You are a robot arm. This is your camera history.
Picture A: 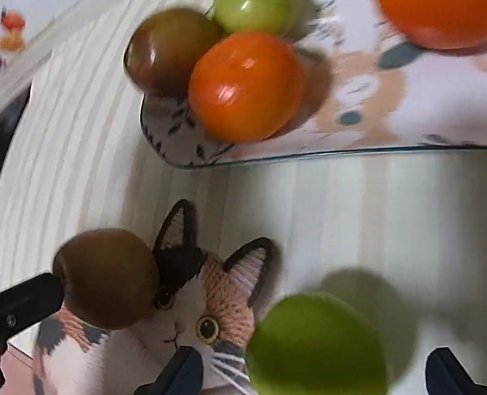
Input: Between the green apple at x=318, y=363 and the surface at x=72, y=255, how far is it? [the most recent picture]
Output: About 14.2cm.
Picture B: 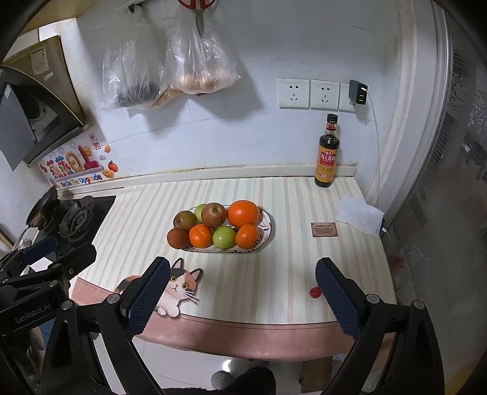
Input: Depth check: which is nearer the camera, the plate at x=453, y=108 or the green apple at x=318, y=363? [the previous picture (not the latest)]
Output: The green apple.
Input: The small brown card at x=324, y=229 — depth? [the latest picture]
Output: About 48.4cm.
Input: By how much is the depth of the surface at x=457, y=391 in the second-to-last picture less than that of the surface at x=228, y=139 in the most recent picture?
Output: 50.5cm.
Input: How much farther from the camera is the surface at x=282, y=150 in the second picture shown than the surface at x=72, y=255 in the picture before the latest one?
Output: 41.1cm.
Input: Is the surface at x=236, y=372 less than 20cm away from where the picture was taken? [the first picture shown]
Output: Yes.
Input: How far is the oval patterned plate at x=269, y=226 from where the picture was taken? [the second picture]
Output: About 48.3cm.
